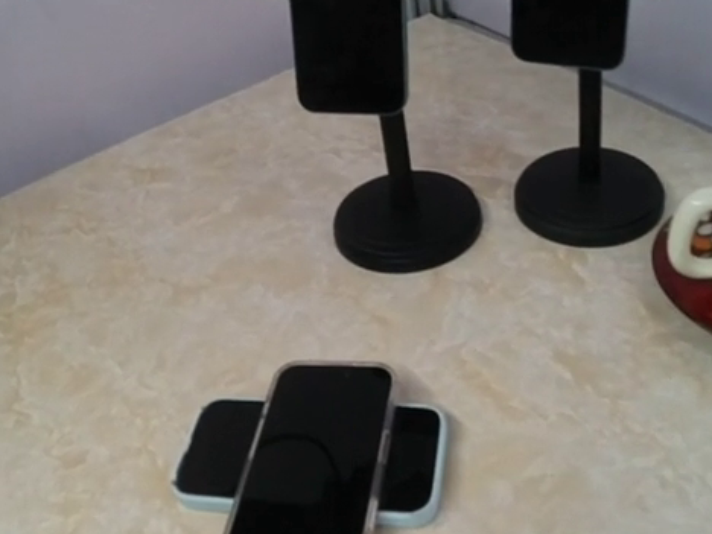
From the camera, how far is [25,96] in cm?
75.2

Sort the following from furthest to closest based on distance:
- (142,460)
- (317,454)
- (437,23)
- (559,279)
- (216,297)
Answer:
1. (437,23)
2. (216,297)
3. (559,279)
4. (142,460)
5. (317,454)

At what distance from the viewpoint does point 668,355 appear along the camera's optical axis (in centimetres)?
45.2

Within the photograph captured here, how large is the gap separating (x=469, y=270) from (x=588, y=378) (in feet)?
0.415

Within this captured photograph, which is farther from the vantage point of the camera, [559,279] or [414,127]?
[414,127]

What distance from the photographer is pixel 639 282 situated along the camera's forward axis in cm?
50.6

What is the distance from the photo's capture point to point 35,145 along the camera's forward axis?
2.568 ft

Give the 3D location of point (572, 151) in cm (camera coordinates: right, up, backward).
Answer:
(17.2, 9.2, -60.4)

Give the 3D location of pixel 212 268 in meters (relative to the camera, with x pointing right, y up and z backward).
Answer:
(-0.111, -0.001, -0.592)

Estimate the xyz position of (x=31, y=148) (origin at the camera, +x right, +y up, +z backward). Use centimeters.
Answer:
(-34.5, 12.7, -78.0)

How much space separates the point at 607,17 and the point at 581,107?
10.1 centimetres

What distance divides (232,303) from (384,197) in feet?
0.468

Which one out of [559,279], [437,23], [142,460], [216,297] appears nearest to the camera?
[142,460]

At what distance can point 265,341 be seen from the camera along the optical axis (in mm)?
518

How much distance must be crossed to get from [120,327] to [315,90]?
226mm

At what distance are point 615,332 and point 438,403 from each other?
4.81 inches

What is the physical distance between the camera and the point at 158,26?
2.615 ft

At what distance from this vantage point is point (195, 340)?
1.741ft

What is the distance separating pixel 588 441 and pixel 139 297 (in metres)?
0.344

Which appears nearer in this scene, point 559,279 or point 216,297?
point 559,279

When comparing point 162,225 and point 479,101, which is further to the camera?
point 479,101

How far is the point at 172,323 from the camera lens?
0.549 meters

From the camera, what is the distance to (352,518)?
0.376 meters
